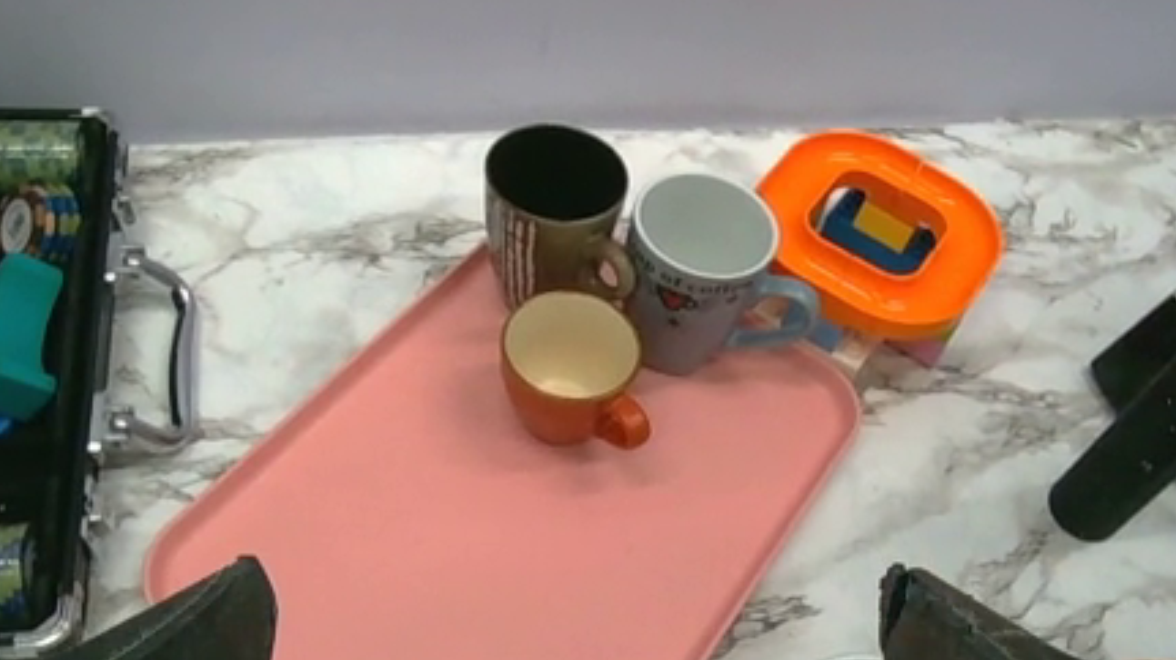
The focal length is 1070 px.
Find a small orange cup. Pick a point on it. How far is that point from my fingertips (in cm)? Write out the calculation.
Where the fingertips would meet: pixel (575, 597), depth ~ 14.9 cm
Small orange cup: pixel (568, 347), depth ~ 48.7 cm
Forward = object depth - fingertip depth = 48.7 - 14.9 = 33.8 cm
Right of the fingertips ~ -1.7 cm
Down from the fingertips ~ -7.1 cm
Total distance = sqrt(forward**2 + right**2 + down**2) = sqrt(33.8**2 + (-1.7)**2 + (-7.1)**2) = 34.6 cm
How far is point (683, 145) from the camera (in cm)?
66.2
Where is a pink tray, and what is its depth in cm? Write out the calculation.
Position in the image: (508, 606)
Edge pixels: (323, 390), (711, 649)
Apparent size = sqrt((711 - 323)**2 + (649 - 390)**2) = 467 px
True size ~ 21.9 cm
Distance = focal length * true size / apparent size = 1070 * 21.9 / 467 = 50.2 cm
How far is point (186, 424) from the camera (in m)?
0.49
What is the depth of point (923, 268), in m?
0.55
